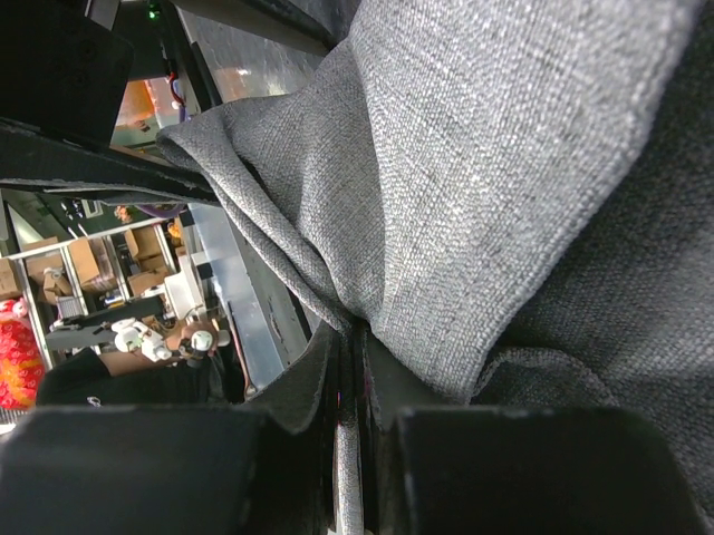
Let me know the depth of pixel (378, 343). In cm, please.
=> 11.6 cm.
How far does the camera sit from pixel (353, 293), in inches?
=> 4.6 in.
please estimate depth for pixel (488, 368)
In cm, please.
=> 9.1 cm.
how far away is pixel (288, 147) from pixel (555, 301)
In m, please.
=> 0.078 m.
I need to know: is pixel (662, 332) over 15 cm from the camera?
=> Nope.
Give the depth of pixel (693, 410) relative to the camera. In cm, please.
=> 7.0 cm.
